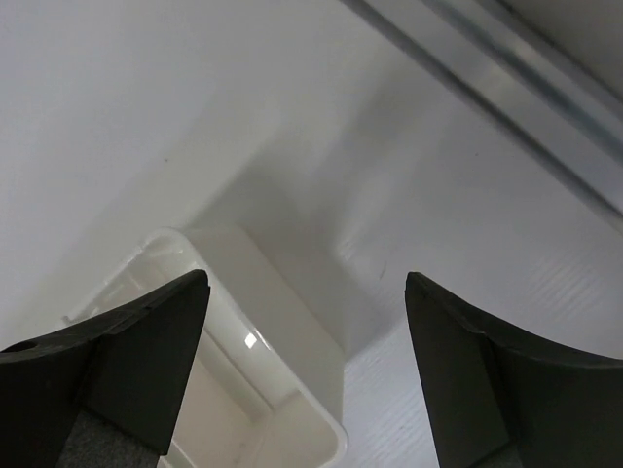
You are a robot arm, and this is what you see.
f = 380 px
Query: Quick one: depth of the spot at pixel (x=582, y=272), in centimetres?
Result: Approx. 22.9 centimetres.
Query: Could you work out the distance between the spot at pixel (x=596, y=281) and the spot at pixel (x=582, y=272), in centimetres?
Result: Approx. 0.9 centimetres.
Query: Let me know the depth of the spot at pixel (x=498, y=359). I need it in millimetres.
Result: Approx. 72 millimetres.
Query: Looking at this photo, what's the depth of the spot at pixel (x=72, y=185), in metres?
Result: Approx. 0.288 metres.
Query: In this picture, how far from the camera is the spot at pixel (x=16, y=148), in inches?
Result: Approx. 11.5 inches.
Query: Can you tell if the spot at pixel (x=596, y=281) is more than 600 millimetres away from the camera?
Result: No.
